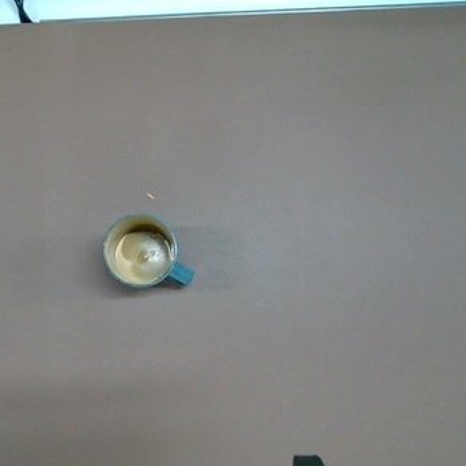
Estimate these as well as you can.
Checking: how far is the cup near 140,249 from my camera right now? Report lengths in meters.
0.672
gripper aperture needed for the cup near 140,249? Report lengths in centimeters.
9.0
